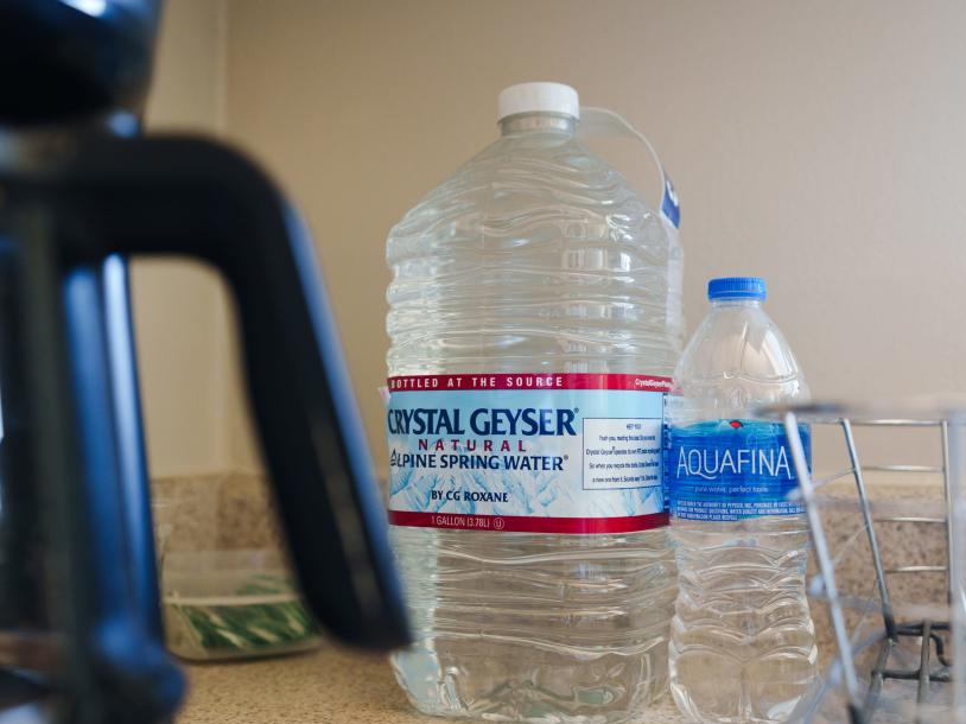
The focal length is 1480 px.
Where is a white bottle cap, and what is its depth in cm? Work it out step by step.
Position in the image: (538, 99)
Edges: (499, 100), (577, 99)
Span in the image = √((577 − 499)² + (100 − 99)²) = 78 px
True span ≈ 3.6 cm
Distance = focal length × true span / span in the image = 1480 × 3.6 / 78 = 68.3 cm
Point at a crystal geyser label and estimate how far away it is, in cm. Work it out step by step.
Position in the image: (527, 452)
Edges: (389, 450), (662, 452)
Span in the image = √((662 − 389)² + (452 − 450)²) = 273 px
True span ≈ 11.4 cm
Distance = focal length × true span / span in the image = 1480 × 11.4 / 273 = 61.8 cm
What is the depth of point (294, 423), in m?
0.426
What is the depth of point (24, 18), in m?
0.429
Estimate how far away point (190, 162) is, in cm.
42.3
